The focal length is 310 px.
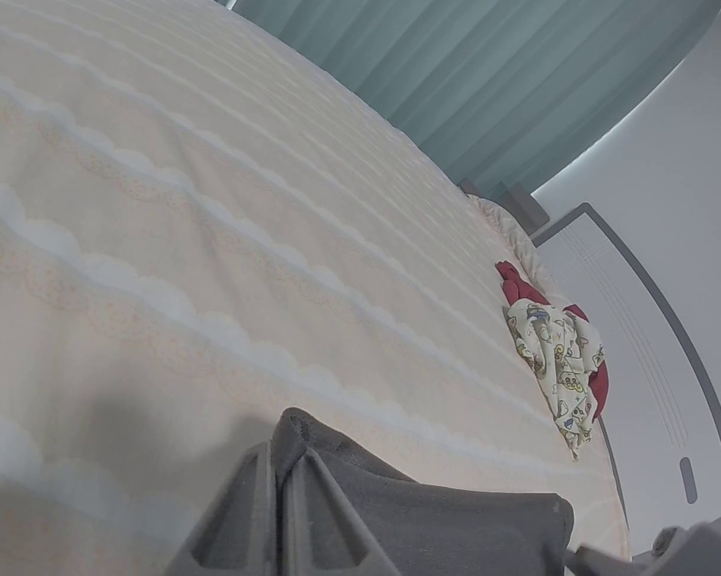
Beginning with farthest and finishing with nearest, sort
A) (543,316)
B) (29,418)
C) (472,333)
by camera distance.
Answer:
(543,316), (472,333), (29,418)

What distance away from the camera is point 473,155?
156.5 cm

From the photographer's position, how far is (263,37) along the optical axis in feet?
2.136

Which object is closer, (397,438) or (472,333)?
(397,438)

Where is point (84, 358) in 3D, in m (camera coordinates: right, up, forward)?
(-0.090, -0.024, 0.073)

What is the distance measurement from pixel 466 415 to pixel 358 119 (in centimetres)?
66.5

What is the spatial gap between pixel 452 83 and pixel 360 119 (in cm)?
88.4

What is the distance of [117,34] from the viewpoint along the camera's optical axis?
0.639 ft

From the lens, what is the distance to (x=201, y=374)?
105mm

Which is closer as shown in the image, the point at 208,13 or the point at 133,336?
the point at 133,336

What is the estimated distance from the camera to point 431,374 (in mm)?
241

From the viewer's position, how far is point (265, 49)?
56.4cm

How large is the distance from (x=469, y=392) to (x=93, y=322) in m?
0.290

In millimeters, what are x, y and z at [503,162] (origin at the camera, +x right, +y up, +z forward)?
(816, 675, 1616)

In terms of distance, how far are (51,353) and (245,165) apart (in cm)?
18.9

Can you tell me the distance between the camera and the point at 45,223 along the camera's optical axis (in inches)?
3.13

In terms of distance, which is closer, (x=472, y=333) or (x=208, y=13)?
(x=472, y=333)

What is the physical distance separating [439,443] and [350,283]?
0.421 feet

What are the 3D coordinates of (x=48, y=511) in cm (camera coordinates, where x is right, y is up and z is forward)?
(-8.0, -6.4, 4.2)

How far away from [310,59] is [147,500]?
58.15 inches

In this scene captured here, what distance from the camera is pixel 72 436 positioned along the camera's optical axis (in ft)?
0.193

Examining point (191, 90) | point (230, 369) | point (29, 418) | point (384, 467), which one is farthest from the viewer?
point (191, 90)

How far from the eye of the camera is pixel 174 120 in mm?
180
